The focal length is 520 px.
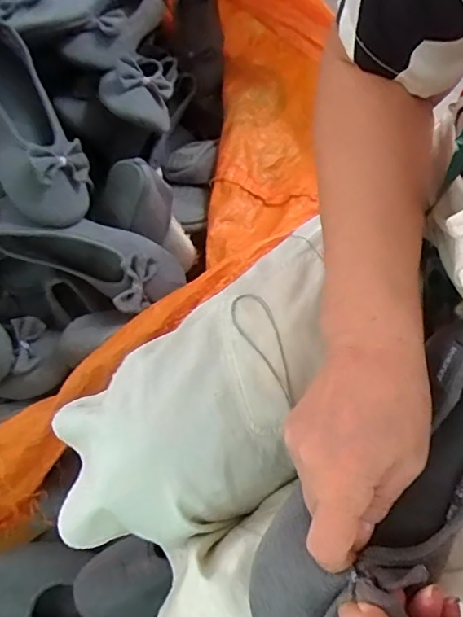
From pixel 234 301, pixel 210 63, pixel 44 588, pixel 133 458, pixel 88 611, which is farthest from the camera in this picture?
pixel 210 63

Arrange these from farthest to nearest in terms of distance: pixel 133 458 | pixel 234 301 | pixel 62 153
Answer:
1. pixel 62 153
2. pixel 234 301
3. pixel 133 458

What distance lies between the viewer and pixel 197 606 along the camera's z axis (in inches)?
12.58

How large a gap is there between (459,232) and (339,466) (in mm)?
135

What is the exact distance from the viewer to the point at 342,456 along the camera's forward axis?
0.873ft

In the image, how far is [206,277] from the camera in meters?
0.560

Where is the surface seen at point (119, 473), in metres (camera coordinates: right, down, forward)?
(-0.073, 0.108, 0.343)

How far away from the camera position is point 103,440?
1.157 ft

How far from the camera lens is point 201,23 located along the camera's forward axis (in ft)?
3.481

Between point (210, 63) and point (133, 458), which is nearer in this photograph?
point (133, 458)

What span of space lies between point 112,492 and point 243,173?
1.696 ft

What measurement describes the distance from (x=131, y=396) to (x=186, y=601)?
5.33 inches

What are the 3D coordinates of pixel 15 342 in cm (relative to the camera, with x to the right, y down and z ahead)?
(-27.9, 4.4, 69.2)

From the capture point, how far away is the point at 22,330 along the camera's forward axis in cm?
68.5

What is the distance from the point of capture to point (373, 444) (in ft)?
0.872

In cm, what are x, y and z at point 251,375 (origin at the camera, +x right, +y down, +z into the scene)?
(1.4, 4.5, 35.0)

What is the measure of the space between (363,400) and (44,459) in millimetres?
419

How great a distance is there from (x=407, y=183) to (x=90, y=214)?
46.5 centimetres

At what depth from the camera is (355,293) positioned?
0.998 ft

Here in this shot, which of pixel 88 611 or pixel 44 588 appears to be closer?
pixel 88 611

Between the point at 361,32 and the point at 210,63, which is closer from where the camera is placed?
the point at 361,32

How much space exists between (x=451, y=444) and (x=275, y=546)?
13.1 cm

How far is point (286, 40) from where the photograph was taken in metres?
0.855
